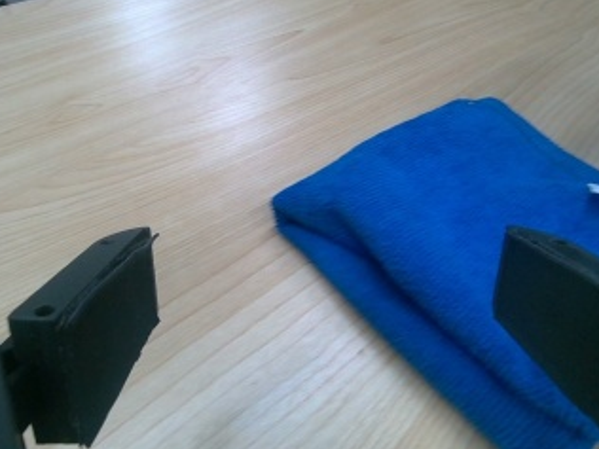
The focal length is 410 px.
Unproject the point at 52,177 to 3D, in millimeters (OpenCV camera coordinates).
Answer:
(-132, -25, 213)

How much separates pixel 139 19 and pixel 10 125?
0.495ft

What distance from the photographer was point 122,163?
0.730 ft

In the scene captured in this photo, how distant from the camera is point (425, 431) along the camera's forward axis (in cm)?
14.7

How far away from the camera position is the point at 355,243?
0.177 meters

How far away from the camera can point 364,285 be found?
6.78 inches

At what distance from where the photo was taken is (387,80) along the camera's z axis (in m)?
0.291

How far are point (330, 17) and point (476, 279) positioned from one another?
10.93 inches

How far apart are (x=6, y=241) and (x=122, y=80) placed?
140 millimetres

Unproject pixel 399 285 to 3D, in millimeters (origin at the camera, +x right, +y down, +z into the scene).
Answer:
(39, 24, 166)

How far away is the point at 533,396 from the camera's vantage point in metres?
0.135

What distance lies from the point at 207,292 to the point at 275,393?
0.051 meters

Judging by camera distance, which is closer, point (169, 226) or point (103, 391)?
point (103, 391)

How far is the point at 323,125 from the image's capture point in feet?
0.833

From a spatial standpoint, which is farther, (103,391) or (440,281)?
(440,281)

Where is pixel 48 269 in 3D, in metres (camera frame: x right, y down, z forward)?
(-0.112, 0.020, 0.177)

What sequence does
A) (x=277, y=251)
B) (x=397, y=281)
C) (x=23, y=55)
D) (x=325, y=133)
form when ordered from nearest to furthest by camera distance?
(x=397, y=281) < (x=277, y=251) < (x=325, y=133) < (x=23, y=55)

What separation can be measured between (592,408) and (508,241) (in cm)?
3.5

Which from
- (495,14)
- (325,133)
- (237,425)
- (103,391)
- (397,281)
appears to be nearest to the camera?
(103,391)

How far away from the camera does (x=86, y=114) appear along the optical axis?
24.9cm

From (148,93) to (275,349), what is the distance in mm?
193

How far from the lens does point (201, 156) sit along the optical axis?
230 millimetres

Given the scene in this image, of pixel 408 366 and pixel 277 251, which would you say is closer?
pixel 408 366
